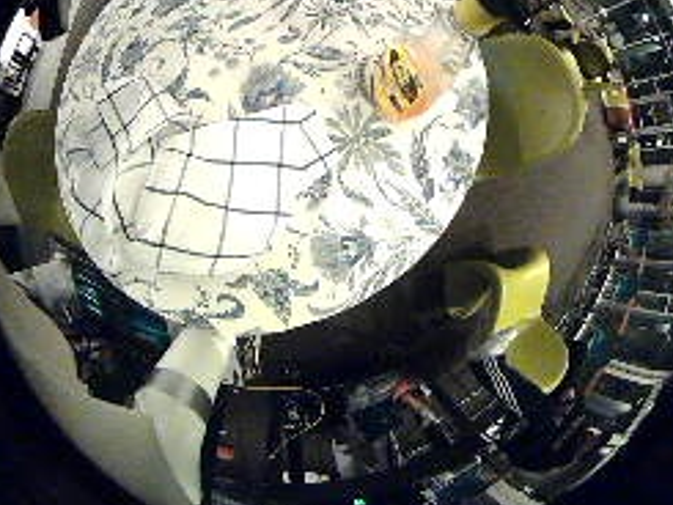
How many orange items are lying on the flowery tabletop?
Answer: There is one orange item on it.
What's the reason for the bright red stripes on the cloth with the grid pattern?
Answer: Its lines are dark, not red.
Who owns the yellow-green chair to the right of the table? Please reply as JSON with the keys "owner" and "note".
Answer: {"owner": null, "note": "The photo can't show who owns the chair."}
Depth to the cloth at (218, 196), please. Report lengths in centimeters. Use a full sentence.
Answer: From where the picture was taken, the cloth at (218, 196) is about 20.2 centimetres away.
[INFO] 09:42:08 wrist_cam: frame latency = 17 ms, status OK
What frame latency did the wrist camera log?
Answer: The logged frame latency was 17 ms.
